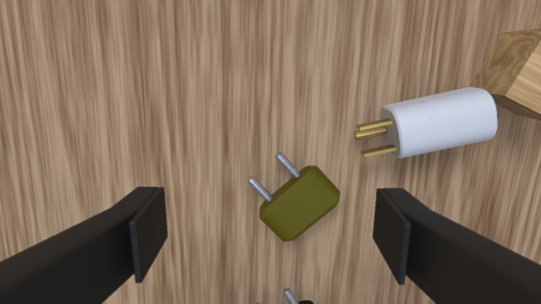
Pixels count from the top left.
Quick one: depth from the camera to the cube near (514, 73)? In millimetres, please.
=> Close to 152 millimetres.
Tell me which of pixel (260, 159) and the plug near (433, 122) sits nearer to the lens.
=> The plug near (433, 122) is the nearer one.
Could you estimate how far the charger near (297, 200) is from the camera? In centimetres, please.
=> Roughly 17.8 centimetres from the viewpoint.
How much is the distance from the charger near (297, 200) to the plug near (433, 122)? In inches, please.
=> About 2.8 inches apart.
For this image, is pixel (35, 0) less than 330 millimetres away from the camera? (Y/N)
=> Y.
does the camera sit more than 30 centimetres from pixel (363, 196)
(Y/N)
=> N.
